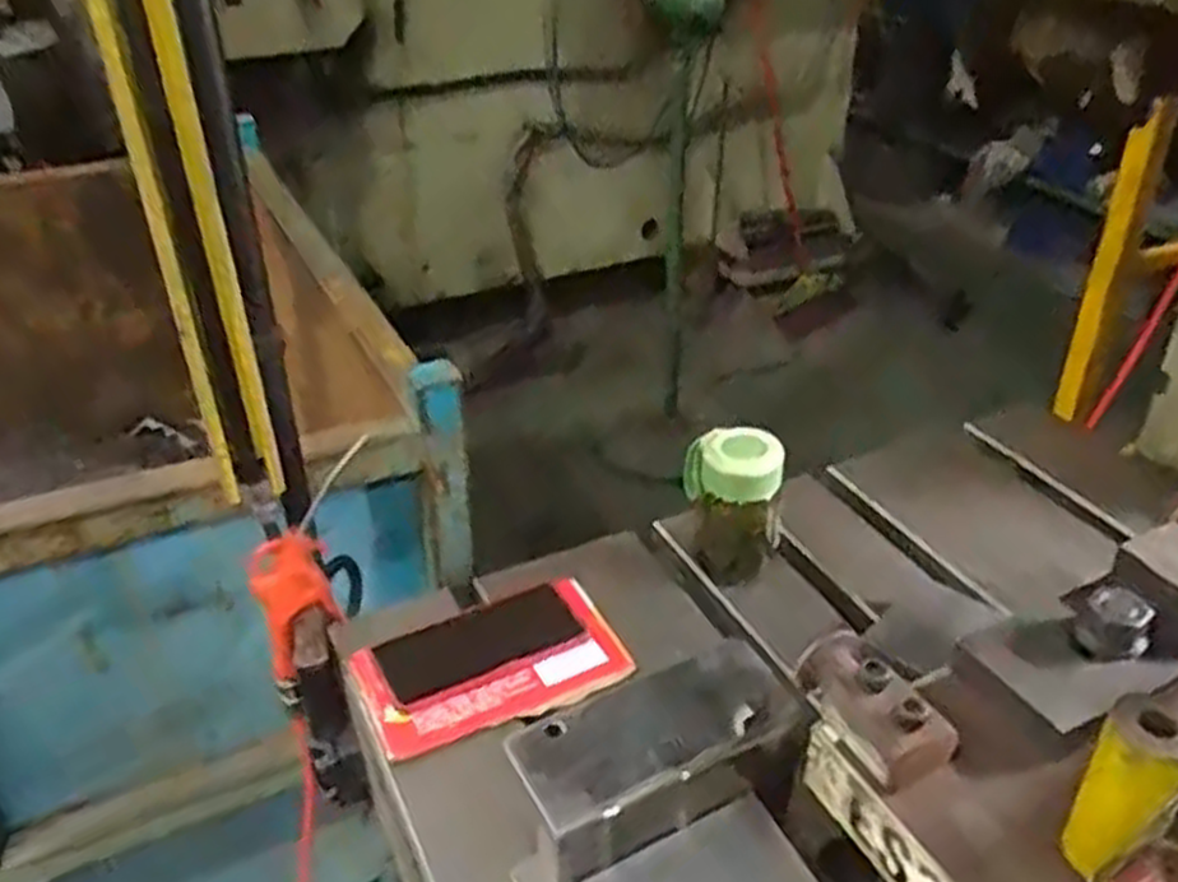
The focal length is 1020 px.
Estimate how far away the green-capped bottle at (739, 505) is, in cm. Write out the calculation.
Edges: (733, 425), (733, 585)
Real size ≈ 13.7 cm
Apparent size = 585 - 425 = 160 px
Distance = focal length * real size / apparent size = 1020 * 13.7 / 160 = 87.3 cm
